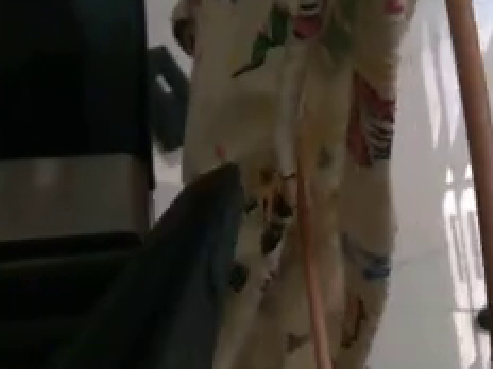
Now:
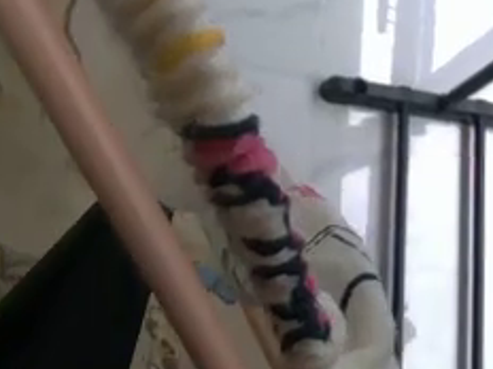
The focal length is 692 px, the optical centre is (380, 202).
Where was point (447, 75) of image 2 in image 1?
out of view
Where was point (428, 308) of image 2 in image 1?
out of view
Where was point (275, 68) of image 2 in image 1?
[433, 306]
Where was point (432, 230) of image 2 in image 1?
out of view
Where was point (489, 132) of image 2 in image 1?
out of view
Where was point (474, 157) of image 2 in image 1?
out of view
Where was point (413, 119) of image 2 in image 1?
out of view
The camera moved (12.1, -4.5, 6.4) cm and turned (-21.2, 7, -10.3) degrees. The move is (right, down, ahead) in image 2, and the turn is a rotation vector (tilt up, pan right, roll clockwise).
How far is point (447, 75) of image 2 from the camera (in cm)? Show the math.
Same point in image 1: out of view, so can't triangulate
Depth ~ 122.6 cm
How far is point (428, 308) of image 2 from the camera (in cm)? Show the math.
Same point in image 1: out of view, so can't triangulate
Depth ~ 113.9 cm
